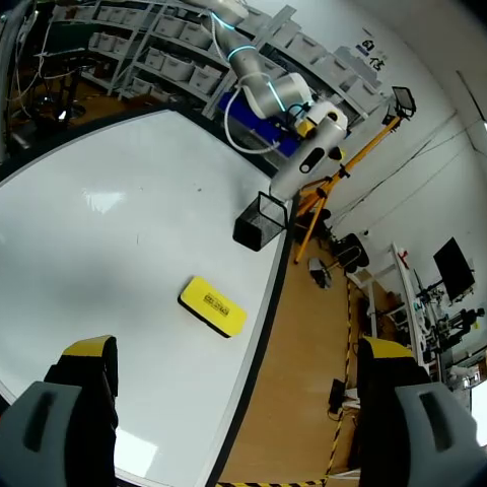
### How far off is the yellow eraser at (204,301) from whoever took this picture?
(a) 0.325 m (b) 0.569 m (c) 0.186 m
(a)

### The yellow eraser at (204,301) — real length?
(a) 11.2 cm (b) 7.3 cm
(a)

